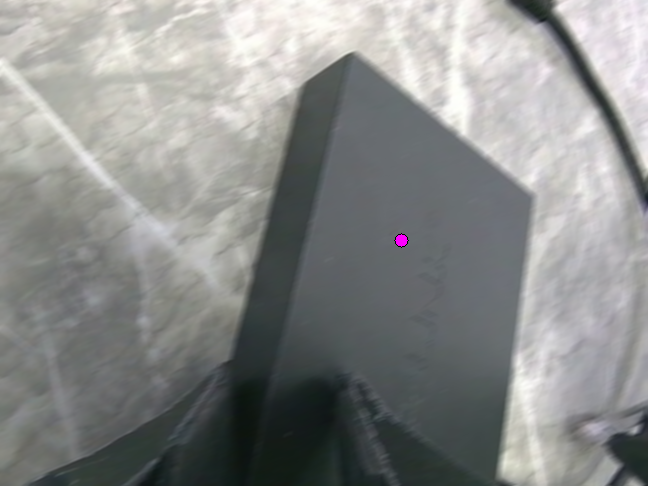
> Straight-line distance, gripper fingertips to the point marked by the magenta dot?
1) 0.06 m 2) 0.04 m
1) 0.06 m
